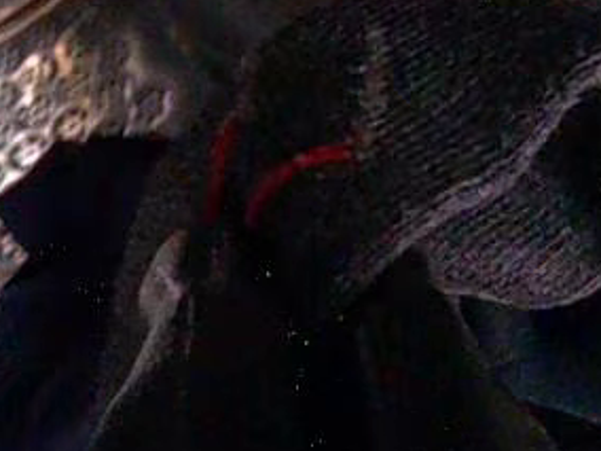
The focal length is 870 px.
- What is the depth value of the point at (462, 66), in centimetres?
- ~7.5 centimetres
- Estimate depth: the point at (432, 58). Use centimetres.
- ~7.6 centimetres
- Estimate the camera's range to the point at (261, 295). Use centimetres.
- ~7.3 centimetres
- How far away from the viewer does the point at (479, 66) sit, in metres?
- ~0.074 metres
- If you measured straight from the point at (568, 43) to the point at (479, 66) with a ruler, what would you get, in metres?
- ~0.008 metres
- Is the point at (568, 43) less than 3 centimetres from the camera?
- nope
